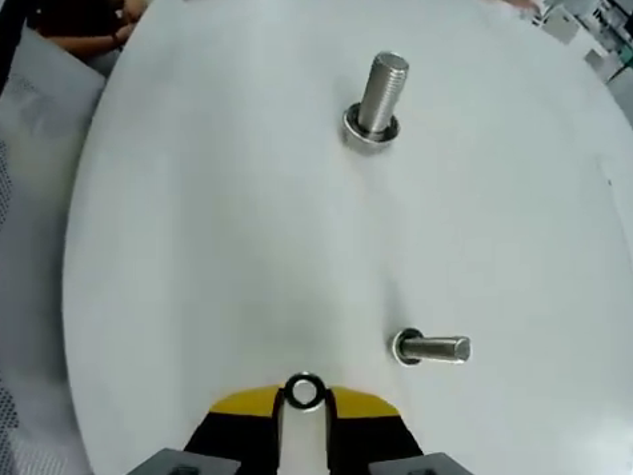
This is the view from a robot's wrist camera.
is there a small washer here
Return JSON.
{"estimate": true}

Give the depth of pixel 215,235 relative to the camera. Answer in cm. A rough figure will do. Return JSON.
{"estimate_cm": 15}

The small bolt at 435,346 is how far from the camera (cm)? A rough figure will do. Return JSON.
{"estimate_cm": 10}

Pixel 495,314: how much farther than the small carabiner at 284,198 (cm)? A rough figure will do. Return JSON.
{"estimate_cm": null}

